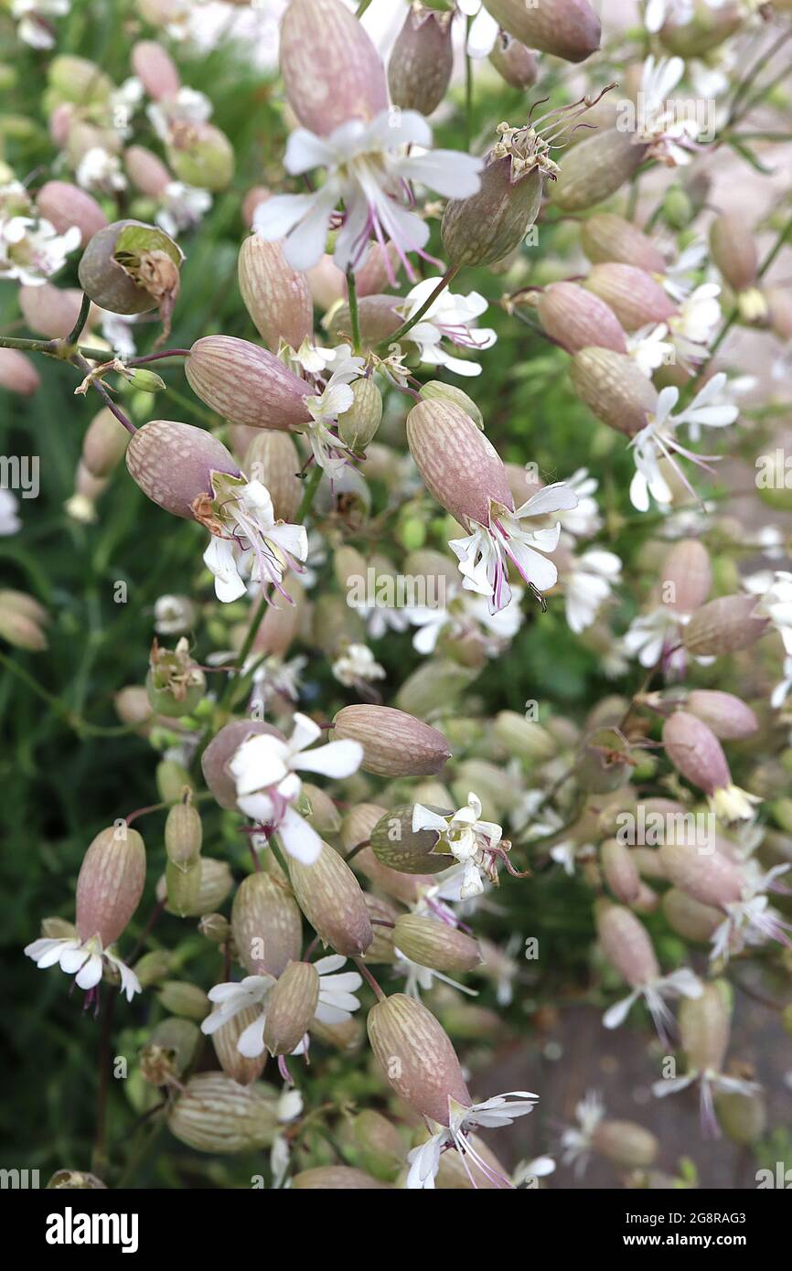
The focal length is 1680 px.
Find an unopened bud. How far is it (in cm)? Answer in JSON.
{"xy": [393, 742], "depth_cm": 18.3}
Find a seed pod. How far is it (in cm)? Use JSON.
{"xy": [417, 1056], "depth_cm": 18.4}
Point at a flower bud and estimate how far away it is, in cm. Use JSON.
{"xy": [110, 883], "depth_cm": 19.6}
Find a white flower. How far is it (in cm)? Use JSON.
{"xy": [362, 189], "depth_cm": 15.6}
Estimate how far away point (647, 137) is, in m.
0.216
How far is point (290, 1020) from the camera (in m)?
0.178
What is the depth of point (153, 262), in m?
0.174
